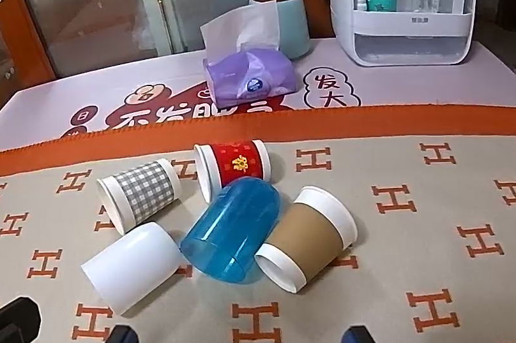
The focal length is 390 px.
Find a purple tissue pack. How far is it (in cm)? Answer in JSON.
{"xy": [253, 74], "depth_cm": 57.2}
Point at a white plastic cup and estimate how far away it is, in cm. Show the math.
Location: (143, 258)
Edge pixels: (98, 292), (170, 237)
Size in the image = sqrt((170 - 98)^2 + (292 - 237)^2) = 91 px
True size: about 8.9 cm
Distance from the camera = focal length * true size / size in the image = 390 * 8.9 / 91 = 38.1 cm
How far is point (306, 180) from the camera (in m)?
0.471
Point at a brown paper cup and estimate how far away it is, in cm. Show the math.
Location: (317, 226)
Edge pixels: (275, 282), (339, 201)
Size in the image = sqrt((339 - 275)^2 + (282 - 201)^2) = 103 px
True size: about 9.8 cm
Distance from the camera = focal length * true size / size in the image = 390 * 9.8 / 103 = 37.1 cm
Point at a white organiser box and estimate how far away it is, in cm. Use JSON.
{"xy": [402, 36], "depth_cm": 58.8}
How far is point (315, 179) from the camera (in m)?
0.469
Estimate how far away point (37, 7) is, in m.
0.701
